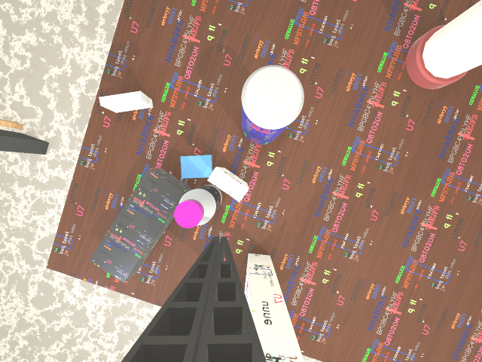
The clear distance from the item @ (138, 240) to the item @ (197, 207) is 0.3 inches.
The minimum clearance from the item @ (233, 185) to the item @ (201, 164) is 0.4 inches.
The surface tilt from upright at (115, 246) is 90 deg.
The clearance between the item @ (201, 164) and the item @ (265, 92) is 2.6 inches.
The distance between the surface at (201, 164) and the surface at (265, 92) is 6.4 inches.
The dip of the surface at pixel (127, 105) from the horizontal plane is 89 deg.
